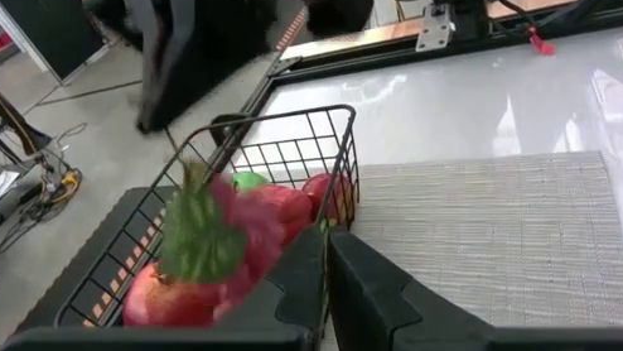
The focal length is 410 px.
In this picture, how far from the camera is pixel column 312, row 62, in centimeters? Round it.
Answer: 81 cm or so.
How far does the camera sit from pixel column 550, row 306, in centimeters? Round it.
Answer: 34 cm or so.
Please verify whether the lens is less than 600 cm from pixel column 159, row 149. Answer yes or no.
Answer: Yes
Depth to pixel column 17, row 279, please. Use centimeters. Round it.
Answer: It's about 211 cm away.
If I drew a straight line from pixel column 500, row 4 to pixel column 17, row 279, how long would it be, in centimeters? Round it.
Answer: ~252 cm
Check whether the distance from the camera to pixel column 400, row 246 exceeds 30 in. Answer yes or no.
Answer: No
